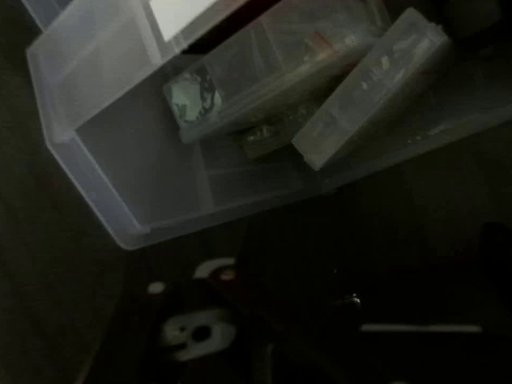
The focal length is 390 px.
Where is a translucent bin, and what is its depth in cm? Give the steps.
Location: (406, 60)
Edge pixels: (312, 167), (438, 26)
Size in pixels = √((438 - 312)² + (167 - 26)²) = 189 px
Physical size ≈ 8.9 cm
Distance from the camera = focal length × physical size / size in pixels = 390 × 8.9 / 189 = 18.4 cm
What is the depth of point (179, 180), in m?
0.240
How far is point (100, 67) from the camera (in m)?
0.154
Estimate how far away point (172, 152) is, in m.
0.238
